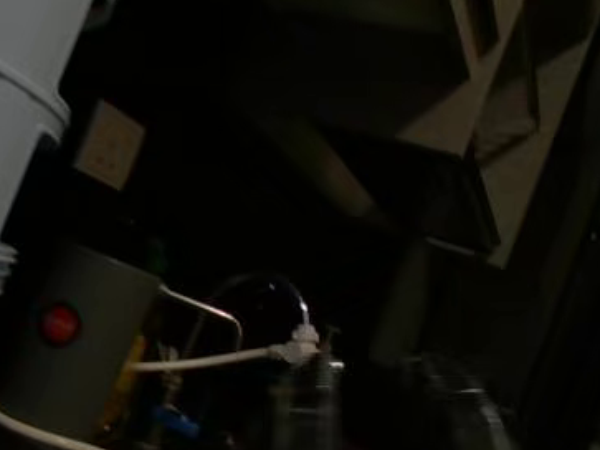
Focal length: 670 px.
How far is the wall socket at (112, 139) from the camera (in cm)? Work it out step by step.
True span ≈ 8.5 cm
Edges: (98, 178), (123, 113)
Span in pixels = √((123 − 98)² + (178 − 113)²) = 70 px
Distance = focal length × true span ÷ span in pixels = 670 × 8.5 ÷ 70 = 81.4 cm
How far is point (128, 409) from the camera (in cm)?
88.1
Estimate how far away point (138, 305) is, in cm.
71.4
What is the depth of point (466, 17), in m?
0.783
